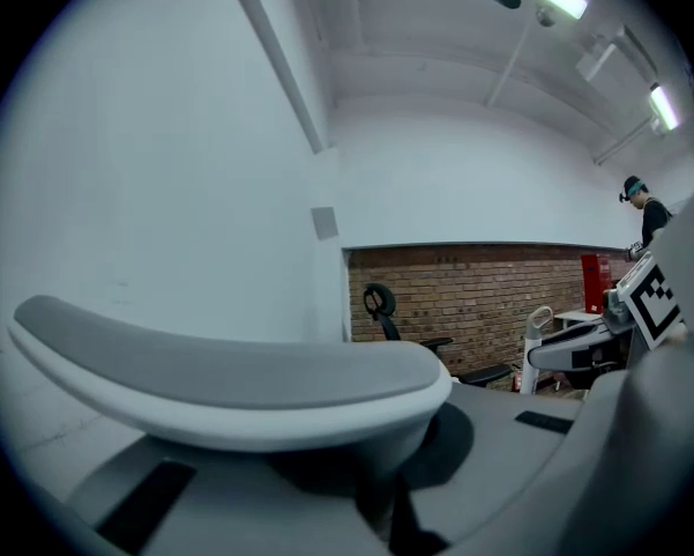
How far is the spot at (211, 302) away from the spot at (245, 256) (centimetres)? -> 18.5 cm
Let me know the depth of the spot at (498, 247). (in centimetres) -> 117.3 cm
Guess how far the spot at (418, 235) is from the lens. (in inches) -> 45.7 in
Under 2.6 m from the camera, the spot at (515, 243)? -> yes
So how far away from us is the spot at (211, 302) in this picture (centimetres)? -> 37.3 cm
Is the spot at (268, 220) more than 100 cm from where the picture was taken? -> no
